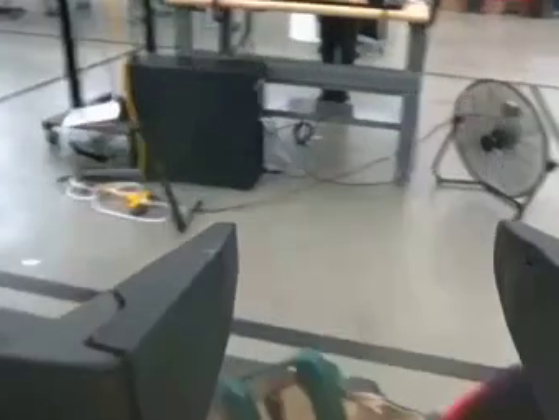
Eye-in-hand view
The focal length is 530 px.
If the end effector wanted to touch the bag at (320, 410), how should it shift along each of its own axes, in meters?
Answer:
left 0.010, down 0.100, forward 0.051
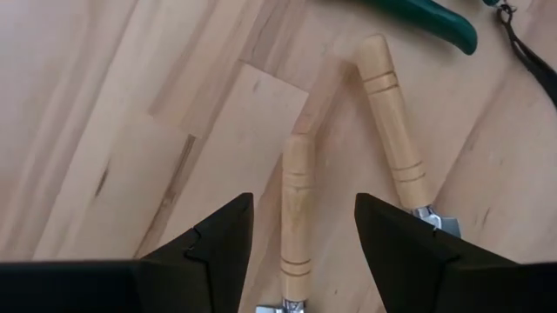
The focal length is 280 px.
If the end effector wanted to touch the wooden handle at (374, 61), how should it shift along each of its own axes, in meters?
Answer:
right 0.036, up 0.053, forward 0.050
